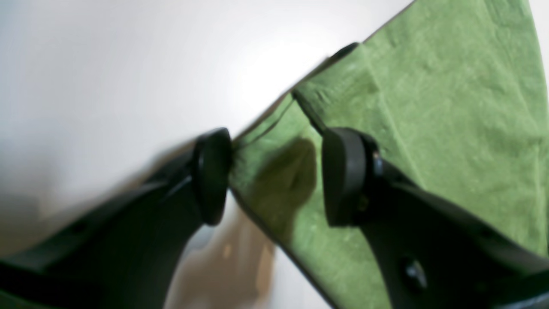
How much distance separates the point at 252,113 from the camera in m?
0.115

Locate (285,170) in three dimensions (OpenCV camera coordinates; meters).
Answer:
(0.003, 0.007, 0.121)

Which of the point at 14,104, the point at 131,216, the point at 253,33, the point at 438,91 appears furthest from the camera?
the point at 438,91

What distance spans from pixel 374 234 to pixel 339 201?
0.059 feet

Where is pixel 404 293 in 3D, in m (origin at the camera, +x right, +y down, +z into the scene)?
(0.038, 0.041, 0.070)

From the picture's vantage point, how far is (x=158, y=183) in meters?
0.071

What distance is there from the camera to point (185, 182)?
0.252 feet

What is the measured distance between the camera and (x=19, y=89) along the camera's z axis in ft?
0.272

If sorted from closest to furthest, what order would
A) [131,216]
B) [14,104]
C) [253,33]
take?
[131,216]
[14,104]
[253,33]

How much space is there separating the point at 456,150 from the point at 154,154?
0.625 feet

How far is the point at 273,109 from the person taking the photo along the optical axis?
0.119m

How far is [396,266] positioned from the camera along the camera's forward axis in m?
0.073

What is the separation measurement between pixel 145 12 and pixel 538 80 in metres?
0.290

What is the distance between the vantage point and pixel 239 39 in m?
0.111

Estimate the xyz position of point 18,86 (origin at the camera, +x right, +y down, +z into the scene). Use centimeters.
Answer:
(-9.5, -2.6, 8.3)

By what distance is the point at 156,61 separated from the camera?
0.324 ft

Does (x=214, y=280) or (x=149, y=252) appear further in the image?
(x=214, y=280)

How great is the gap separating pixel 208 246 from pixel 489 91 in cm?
21.9

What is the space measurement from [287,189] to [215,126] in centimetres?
4.8

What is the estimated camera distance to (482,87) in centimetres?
16.8

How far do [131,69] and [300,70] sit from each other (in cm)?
7.8

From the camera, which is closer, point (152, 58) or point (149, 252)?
point (149, 252)

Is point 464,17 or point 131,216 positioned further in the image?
point 464,17
